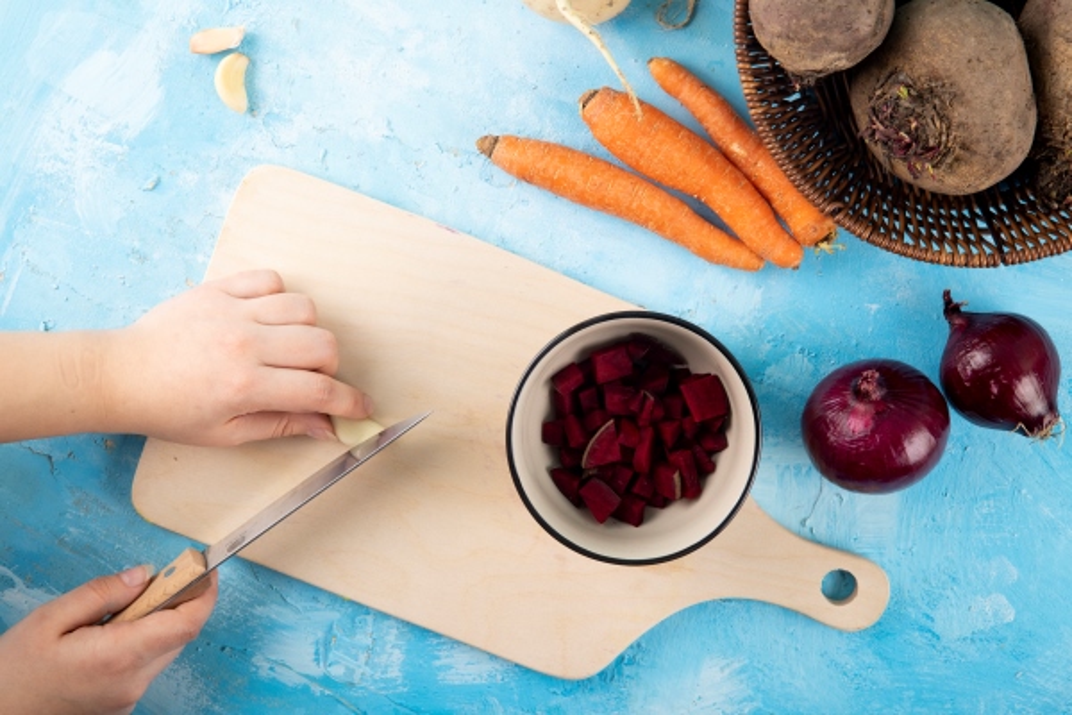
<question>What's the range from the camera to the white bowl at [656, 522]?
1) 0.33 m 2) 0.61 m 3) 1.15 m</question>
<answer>2) 0.61 m</answer>
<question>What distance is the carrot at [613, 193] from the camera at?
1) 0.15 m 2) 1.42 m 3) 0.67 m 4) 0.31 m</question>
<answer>3) 0.67 m</answer>
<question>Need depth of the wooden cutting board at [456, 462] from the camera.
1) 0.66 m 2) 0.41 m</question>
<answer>1) 0.66 m</answer>
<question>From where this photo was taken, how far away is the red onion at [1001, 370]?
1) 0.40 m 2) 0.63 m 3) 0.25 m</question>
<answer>2) 0.63 m</answer>
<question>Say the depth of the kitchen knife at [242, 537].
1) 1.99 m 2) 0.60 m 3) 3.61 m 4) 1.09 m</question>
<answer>2) 0.60 m</answer>
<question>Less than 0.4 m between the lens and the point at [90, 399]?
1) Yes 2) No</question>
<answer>2) No</answer>
